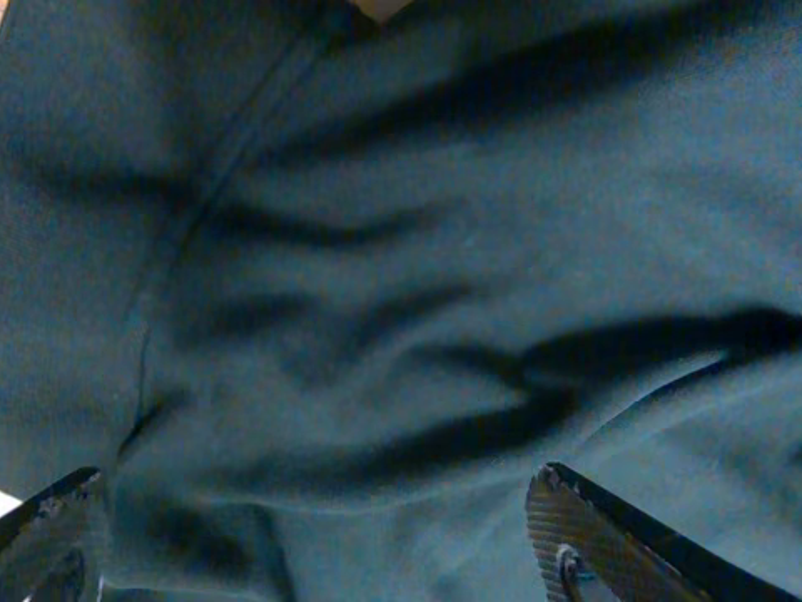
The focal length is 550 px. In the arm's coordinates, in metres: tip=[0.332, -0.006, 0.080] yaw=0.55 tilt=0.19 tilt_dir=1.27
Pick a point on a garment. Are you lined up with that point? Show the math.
Garment: pixel (378, 265)
Going straight down, the gripper lands at: (280, 312)
Gap right in the image ≈ 0.033 m
Gap up in the image ≈ 0.016 m
Image right, in the arm's axes = (cos(yaw), sin(yaw)) = (cos(0.55), sin(0.55)) = (0.853, 0.523)
Image up, in the arm's axes = (-sin(yaw), cos(yaw)) = (-0.523, 0.853)
Move = gap right · image right + gap up · image up = 0.033 · (0.853, 0.523) + 0.016 · (-0.523, 0.853) = (0.020, 0.031) m
Goal = tip + move = (0.332, -0.006) + (0.020, 0.031) = (0.352, 0.025) m
Distance to move = √(0.020² + 0.031²) = 0.037 m
Lined up (within 0.02 m)? 0.037 ≥ 0.02, so no
